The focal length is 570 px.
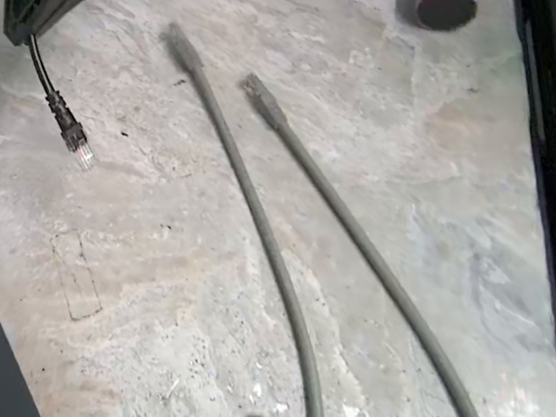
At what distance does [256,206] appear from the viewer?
1.233 ft

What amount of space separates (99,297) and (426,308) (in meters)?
0.176

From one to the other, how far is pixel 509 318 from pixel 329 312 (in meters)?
0.086

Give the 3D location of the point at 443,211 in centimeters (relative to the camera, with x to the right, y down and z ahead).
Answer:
(8.8, -0.2, 39.4)

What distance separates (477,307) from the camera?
367 millimetres

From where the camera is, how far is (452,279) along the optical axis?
0.373 m

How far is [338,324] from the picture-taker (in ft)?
1.153

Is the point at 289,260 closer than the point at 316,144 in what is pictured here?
Yes

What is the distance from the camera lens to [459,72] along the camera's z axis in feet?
1.481

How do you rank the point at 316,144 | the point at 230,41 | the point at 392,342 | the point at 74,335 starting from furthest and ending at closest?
the point at 230,41 > the point at 316,144 > the point at 392,342 > the point at 74,335

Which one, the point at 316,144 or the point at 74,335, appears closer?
the point at 74,335

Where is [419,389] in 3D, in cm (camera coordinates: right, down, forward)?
(6.1, 8.0, 34.1)

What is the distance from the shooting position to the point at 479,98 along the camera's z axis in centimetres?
44.1

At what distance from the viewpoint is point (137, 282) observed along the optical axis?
0.345 meters

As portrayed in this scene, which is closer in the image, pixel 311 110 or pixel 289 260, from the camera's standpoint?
pixel 289 260

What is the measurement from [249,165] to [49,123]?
145 mm

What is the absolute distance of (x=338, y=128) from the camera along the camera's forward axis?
417 mm

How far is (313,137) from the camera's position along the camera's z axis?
0.412 metres

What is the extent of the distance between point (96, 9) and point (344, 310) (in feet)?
0.955

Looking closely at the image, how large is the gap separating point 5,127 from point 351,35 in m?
0.267

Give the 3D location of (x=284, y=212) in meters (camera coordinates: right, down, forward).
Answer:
(0.001, 0.002, 0.381)

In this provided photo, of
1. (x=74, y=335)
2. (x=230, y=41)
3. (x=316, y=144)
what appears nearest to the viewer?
(x=74, y=335)

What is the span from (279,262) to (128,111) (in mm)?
147
